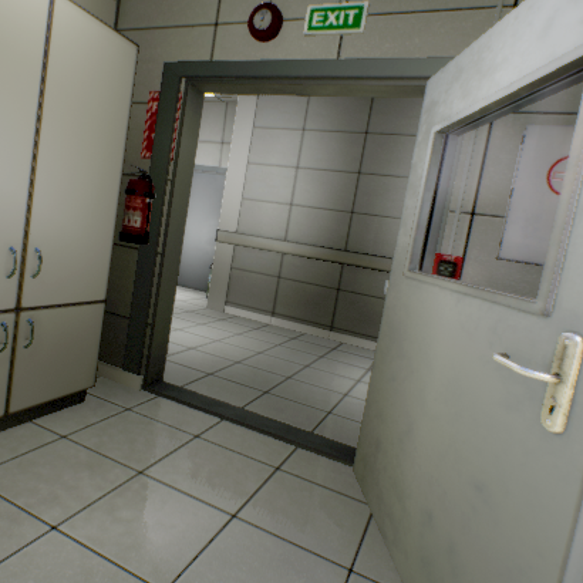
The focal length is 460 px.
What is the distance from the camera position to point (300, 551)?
1.83m

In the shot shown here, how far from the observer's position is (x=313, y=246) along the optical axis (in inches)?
231

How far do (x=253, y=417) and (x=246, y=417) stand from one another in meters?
0.05

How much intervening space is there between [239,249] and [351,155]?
193 cm

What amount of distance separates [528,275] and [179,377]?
2.42 metres

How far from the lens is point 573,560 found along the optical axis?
1024 millimetres

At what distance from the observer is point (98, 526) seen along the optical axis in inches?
66.7

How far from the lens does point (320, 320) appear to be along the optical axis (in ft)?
19.5

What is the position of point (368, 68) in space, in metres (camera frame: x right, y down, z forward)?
(0.40, -1.19, 2.43)

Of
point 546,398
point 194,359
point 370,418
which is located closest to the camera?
point 546,398

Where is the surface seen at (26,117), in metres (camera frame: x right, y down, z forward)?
(-1.19, -0.78, 1.90)

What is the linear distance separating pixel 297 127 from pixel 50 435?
4.85m

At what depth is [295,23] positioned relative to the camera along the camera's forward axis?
2566mm

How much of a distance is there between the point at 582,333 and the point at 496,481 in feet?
1.55

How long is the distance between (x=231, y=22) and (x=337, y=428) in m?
2.67

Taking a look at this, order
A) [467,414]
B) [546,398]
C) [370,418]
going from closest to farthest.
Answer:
[546,398], [467,414], [370,418]

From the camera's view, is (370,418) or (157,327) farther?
(157,327)

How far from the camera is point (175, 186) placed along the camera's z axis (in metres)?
2.92

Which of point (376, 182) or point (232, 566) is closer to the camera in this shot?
point (232, 566)

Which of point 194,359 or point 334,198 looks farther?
point 334,198

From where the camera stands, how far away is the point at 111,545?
5.31 ft

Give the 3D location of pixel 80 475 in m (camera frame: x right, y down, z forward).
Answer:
(-0.95, 0.82, 1.98)

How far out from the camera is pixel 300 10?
100 inches
